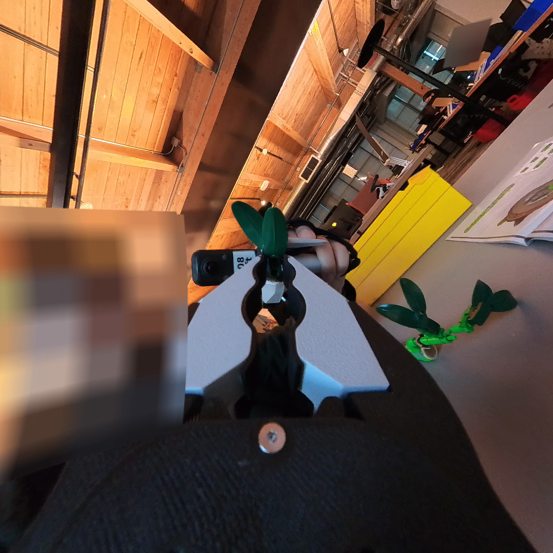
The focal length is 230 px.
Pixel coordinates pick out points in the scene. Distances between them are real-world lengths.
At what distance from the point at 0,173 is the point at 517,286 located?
323.0 cm

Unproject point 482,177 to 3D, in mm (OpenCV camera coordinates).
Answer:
(408, -197, 460)

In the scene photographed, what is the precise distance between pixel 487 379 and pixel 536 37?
3156mm

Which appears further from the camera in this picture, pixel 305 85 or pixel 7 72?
pixel 305 85

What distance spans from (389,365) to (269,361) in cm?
43.9

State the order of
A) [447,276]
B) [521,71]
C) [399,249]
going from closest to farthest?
1. [447,276]
2. [399,249]
3. [521,71]

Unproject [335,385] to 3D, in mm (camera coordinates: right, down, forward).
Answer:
(16, 30, 64)

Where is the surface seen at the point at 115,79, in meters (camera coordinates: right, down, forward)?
(-1.524, -1.869, 2.202)

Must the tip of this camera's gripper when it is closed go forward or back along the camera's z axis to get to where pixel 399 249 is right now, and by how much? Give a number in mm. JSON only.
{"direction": "forward", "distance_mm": 308}

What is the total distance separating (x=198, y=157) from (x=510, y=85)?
3615 mm

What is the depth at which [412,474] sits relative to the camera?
0.045 m

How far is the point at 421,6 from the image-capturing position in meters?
4.609

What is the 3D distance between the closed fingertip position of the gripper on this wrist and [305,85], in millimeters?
6213

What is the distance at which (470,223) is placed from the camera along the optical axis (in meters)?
0.361

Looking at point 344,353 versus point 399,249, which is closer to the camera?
point 344,353

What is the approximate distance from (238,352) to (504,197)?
43.9cm

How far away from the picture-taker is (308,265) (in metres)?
0.247

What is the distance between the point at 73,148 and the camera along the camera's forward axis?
192.7 centimetres

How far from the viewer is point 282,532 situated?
38 millimetres

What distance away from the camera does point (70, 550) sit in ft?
0.121

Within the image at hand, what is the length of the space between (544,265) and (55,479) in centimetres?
53.9

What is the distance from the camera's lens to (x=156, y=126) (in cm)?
284.9

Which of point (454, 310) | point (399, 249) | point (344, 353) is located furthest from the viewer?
point (399, 249)

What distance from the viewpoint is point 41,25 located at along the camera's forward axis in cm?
164.3

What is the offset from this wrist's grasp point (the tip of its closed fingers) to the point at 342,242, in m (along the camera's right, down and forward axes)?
(0.079, -0.027, 0.119)

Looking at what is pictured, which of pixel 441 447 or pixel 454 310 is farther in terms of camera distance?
pixel 454 310

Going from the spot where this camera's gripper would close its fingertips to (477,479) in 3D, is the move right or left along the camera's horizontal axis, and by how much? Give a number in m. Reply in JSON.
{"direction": "right", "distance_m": 0.043}
